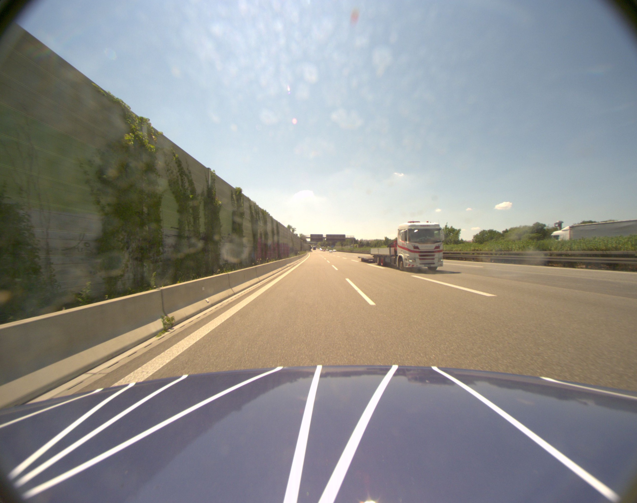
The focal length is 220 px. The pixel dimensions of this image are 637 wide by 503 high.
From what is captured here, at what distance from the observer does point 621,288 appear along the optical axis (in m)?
8.52

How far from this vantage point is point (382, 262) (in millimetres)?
21799

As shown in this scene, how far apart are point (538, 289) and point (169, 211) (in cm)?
1418

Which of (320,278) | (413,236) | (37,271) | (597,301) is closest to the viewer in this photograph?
(37,271)

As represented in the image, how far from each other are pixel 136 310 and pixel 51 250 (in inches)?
84.2

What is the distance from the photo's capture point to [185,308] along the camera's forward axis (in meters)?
5.56

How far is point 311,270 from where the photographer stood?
19569mm

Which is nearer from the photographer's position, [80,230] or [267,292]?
[80,230]

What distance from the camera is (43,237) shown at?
422 cm

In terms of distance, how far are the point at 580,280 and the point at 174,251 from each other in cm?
1812

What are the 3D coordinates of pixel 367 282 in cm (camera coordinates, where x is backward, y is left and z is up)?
(-1198, -254, -150)

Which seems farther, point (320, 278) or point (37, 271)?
point (320, 278)

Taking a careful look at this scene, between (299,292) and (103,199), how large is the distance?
6.48m

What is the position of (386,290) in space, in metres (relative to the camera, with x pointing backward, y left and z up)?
(-9.21, -2.76, -1.52)

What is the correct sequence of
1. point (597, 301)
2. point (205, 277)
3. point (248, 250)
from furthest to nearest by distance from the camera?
point (248, 250), point (205, 277), point (597, 301)

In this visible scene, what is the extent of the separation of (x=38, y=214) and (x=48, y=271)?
1.07 m

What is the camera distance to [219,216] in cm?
1166

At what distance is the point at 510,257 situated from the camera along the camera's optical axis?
21001 millimetres

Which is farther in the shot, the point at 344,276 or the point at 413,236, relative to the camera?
the point at 413,236

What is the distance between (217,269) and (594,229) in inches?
1598

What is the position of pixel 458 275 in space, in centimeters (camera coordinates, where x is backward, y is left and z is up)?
(-1390, -864, -131)

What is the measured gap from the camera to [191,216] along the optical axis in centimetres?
912

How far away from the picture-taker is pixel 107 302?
5.40 metres
